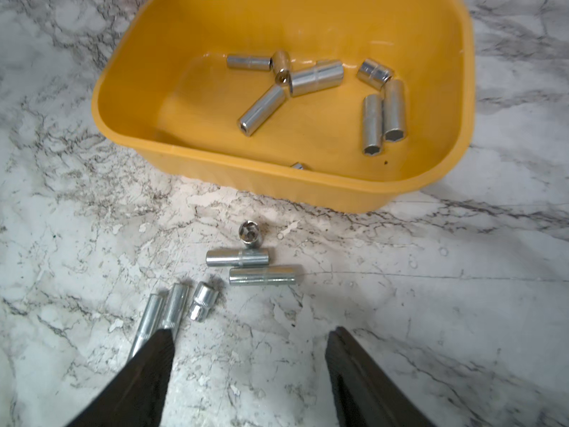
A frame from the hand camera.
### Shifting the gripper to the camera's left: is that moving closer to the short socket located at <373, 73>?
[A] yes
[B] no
B

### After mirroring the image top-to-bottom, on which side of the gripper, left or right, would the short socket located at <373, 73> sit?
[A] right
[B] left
A

